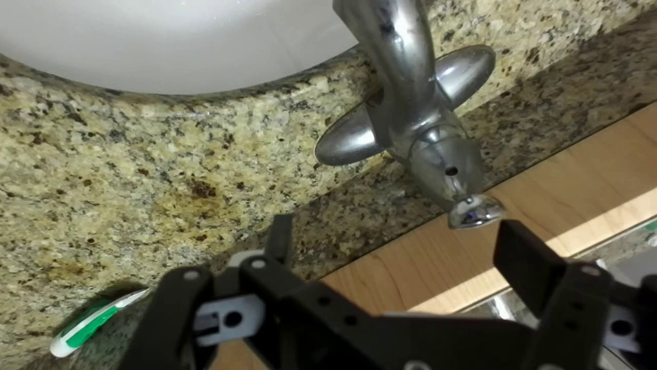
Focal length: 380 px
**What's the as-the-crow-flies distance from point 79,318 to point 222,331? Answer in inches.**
around 13.9 in

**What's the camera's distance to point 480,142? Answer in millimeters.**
around 328 mm

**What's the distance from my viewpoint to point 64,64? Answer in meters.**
around 0.242 m

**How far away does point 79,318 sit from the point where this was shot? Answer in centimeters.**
around 37.7 cm

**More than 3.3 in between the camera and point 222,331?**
yes

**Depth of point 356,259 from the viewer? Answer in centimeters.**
around 32.1 cm

